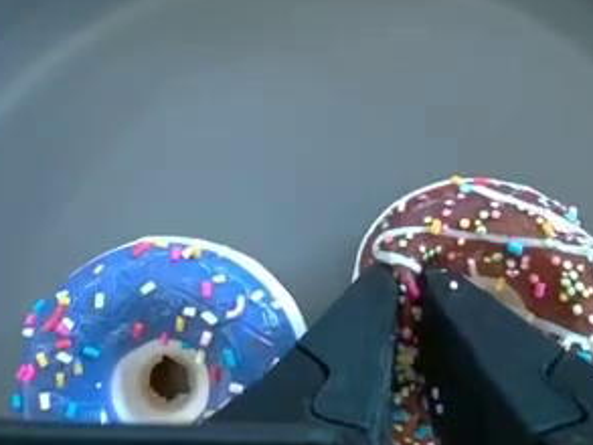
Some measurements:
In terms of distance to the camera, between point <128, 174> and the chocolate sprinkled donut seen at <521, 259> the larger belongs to point <128, 174>.
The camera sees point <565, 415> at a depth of 6.0 centimeters.
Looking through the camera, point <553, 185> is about 12.2 centimeters away.
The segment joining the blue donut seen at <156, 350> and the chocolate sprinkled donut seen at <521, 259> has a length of 5.9 centimeters.
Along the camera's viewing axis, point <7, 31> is 12.6 centimeters out.
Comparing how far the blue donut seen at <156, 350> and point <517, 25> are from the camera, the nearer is the blue donut seen at <156, 350>.
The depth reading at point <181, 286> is 10.5 centimeters.
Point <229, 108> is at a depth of 12.7 centimeters.
